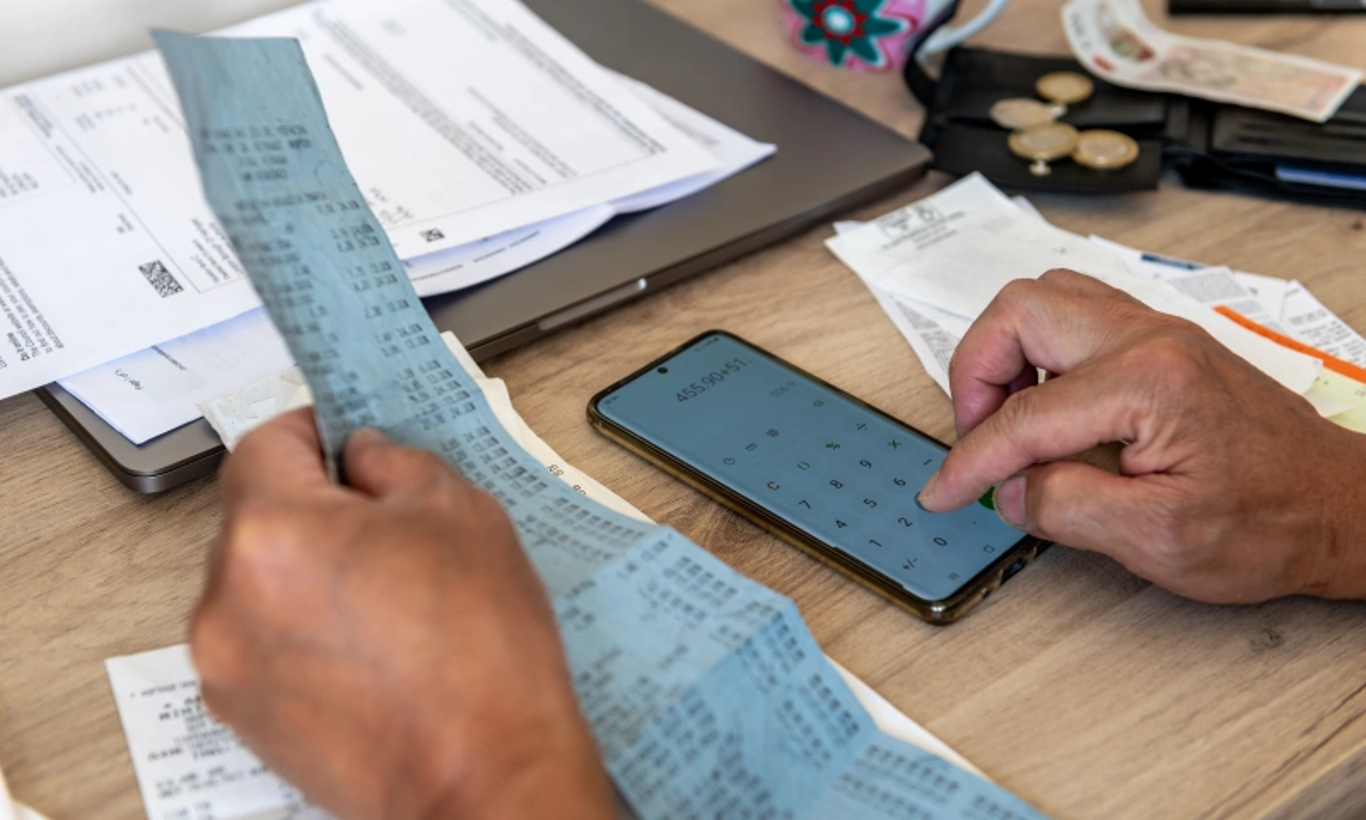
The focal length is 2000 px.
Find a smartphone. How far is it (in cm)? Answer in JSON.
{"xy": [813, 470], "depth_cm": 60.4}
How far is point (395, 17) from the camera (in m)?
0.823
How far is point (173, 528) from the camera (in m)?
0.600
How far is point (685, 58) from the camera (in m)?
0.832
